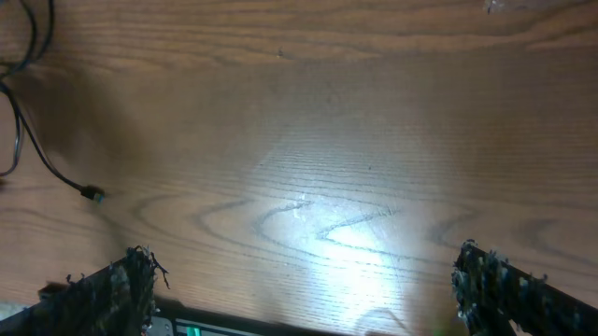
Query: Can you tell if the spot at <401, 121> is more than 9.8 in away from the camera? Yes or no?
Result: Yes.
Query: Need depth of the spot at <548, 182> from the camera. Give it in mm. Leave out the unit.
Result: 324
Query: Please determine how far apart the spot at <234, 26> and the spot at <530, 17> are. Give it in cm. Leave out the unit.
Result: 31.7
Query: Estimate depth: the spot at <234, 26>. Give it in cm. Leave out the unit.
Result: 37.4
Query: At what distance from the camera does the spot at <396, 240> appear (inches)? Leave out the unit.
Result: 15.1
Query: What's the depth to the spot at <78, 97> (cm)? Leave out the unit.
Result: 46.2
